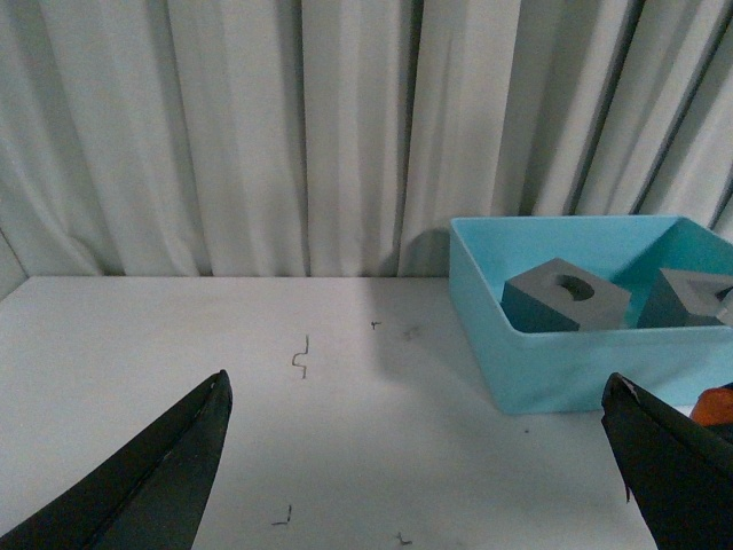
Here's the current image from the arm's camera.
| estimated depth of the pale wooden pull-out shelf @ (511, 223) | Not visible |
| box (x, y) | (584, 367) |
